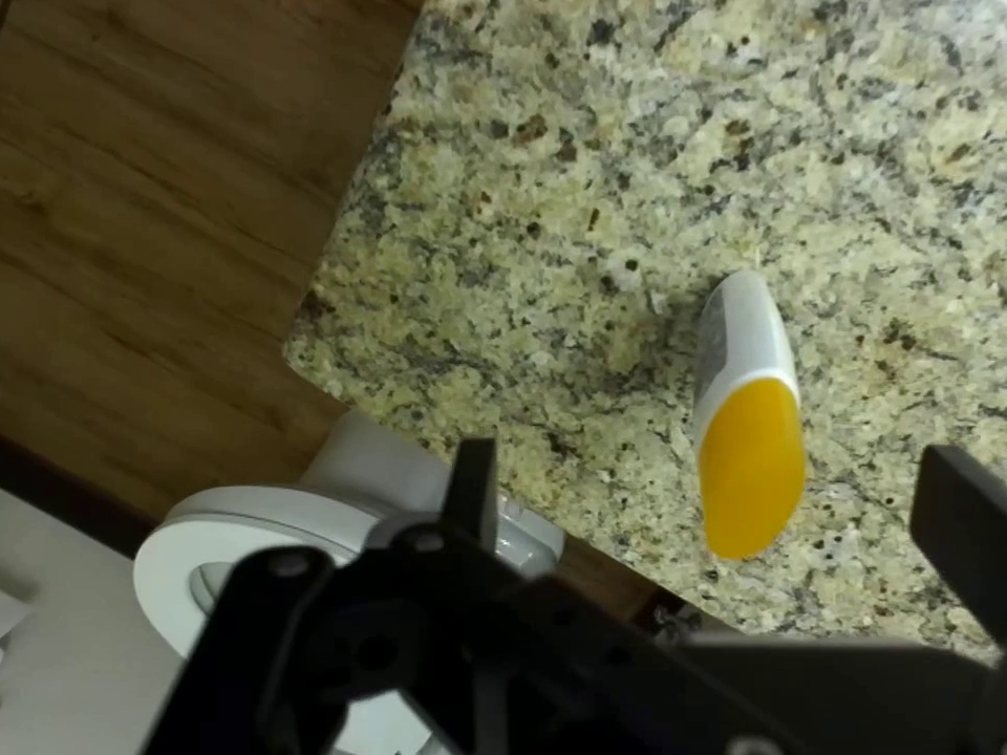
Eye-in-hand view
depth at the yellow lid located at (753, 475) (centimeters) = 17.2
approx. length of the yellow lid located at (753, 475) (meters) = 0.040
